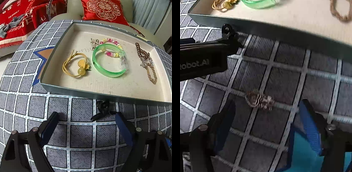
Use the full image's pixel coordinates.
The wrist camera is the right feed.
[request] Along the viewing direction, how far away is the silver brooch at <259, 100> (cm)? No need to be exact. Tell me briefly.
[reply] From the lens, the silver brooch at <259, 100> is about 14 centimetres away.
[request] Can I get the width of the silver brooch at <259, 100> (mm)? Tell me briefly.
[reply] The real-world width of the silver brooch at <259, 100> is close to 16 millimetres.
